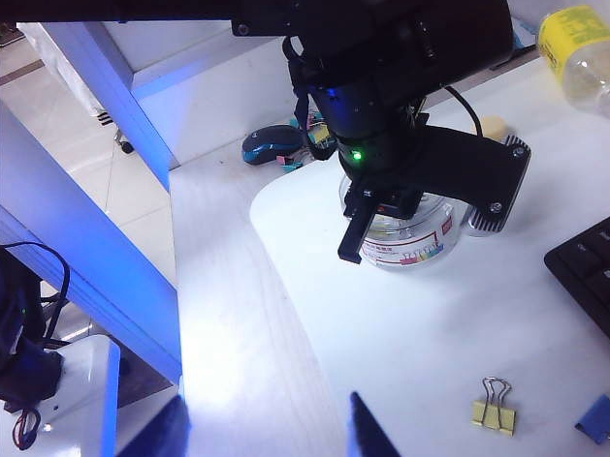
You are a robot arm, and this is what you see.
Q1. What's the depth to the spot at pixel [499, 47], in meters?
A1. 0.227

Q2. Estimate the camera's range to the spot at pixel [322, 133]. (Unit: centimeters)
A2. 66.3

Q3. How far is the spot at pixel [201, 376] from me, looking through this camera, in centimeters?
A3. 46.5

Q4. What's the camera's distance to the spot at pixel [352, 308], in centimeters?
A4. 39.0

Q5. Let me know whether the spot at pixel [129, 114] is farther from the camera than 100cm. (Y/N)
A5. N

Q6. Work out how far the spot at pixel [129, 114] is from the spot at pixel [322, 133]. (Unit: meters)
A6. 0.294

